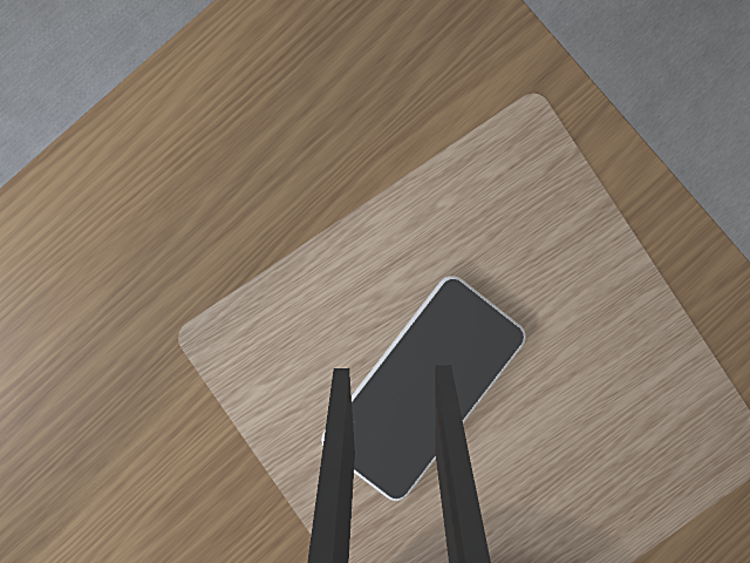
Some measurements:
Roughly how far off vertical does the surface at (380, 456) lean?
90 deg
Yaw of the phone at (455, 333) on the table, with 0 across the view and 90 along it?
52 deg
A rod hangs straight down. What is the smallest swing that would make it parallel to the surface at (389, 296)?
90 deg
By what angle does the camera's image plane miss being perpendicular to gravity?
3 deg
